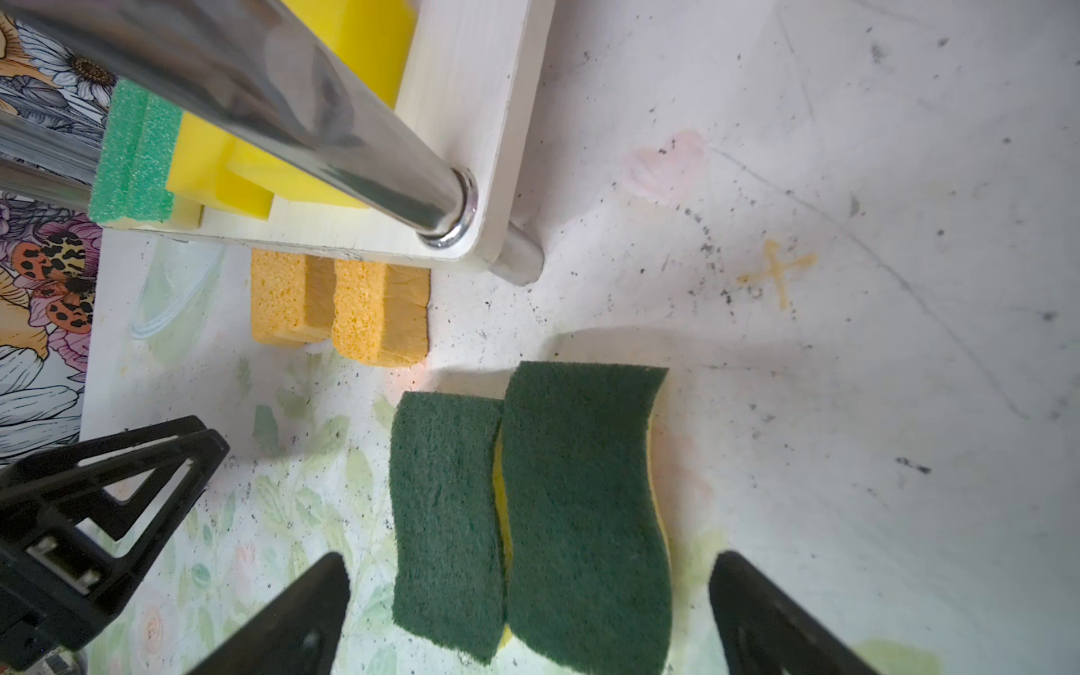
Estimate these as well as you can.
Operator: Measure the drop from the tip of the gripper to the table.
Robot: I'd estimate 3.3 in.
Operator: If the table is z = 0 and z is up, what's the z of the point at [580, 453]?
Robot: Its height is 1.0 in.
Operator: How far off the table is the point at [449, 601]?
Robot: Its height is 0.9 in.
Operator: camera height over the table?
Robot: It's 6.7 in up.
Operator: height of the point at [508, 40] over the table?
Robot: Its height is 2.6 in.
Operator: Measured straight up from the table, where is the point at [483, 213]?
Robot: It's 2.6 in up.
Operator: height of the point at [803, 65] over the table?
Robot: Its height is 0.0 in.
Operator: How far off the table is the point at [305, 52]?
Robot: Its height is 5.0 in.
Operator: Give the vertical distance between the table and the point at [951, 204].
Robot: Its height is 0.0 in.
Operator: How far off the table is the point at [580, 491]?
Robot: Its height is 1.0 in.
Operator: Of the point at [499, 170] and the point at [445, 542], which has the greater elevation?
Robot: The point at [499, 170] is higher.
